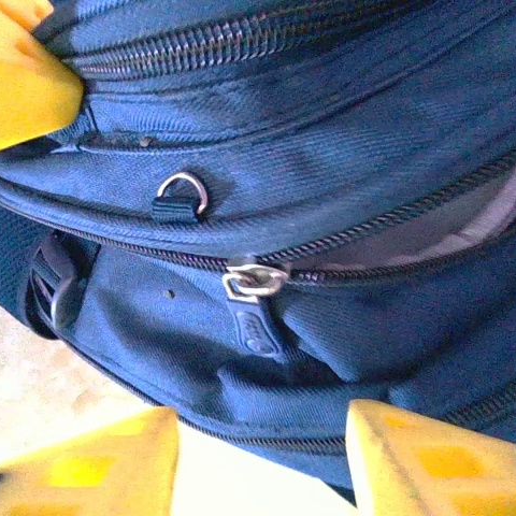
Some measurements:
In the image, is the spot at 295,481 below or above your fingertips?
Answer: below
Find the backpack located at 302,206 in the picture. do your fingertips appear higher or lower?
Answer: lower
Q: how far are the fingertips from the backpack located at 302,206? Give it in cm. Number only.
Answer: 4.9
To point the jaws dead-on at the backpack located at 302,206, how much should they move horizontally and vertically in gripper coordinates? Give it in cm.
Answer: right by 0.9, up by 4.3
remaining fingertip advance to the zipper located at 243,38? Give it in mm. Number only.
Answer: 25
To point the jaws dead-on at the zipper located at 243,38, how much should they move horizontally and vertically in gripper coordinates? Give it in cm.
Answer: left by 0.4, up by 7.7
